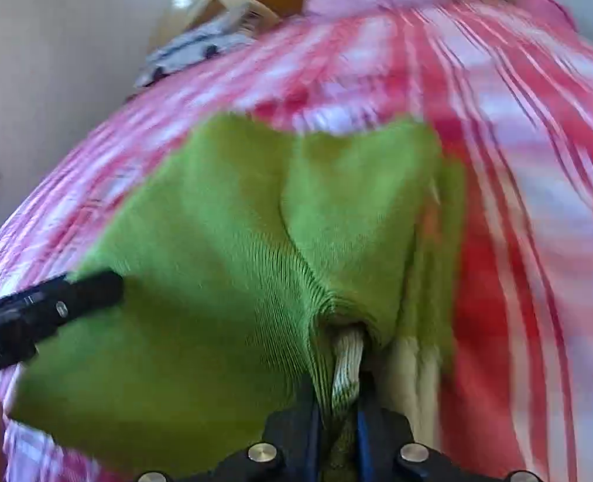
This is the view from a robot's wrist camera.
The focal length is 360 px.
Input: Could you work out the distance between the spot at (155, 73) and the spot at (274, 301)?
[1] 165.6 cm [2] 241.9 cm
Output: 1
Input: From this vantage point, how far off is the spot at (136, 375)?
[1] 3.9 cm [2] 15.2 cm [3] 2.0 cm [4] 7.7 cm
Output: 2
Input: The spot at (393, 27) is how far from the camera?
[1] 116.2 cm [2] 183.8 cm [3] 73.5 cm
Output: 3
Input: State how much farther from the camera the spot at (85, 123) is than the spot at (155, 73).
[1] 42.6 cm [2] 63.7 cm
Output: 1
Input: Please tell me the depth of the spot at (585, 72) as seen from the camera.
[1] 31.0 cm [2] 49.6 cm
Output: 1
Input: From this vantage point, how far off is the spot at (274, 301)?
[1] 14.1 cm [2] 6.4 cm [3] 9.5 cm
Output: 1
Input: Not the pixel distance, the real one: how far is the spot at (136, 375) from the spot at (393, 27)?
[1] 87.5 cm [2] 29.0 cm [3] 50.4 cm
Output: 1
